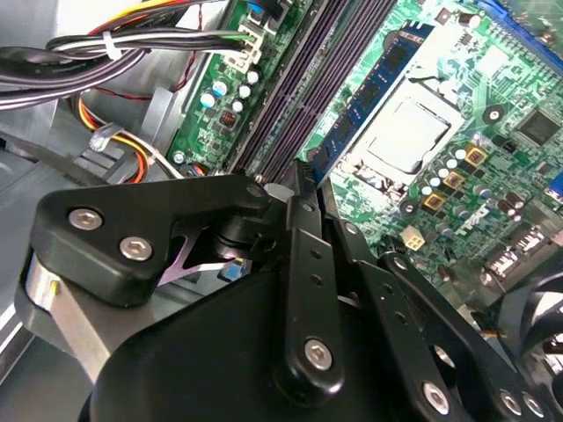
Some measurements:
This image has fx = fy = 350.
Tell me which of the point at column 546, row 144 and the point at column 173, row 352 sits nearer to the lens. -> point at column 173, row 352
Tell me which of the point at column 196, row 167 and the point at column 420, row 313 sits nearer to the lens. -> point at column 420, row 313
Tell me which of the point at column 237, row 178 and the point at column 538, row 146 sits nearer to the lens. -> point at column 237, row 178
distance from the point at column 538, row 146 to the point at column 237, row 178? [cm] Round it. Digits only. -> 20
How far back from the lens is the point at column 119, row 20? [cm] Round it. Digits only. -> 13
Taking depth into account, what's the distance between the point at column 173, row 352 and the point at column 546, row 144? [cm] Round it. Digits only. -> 24
Roughly how far is the point at column 196, row 167 from the point at column 420, row 313 in the actual scene? [cm] Round it. Digits only. -> 15
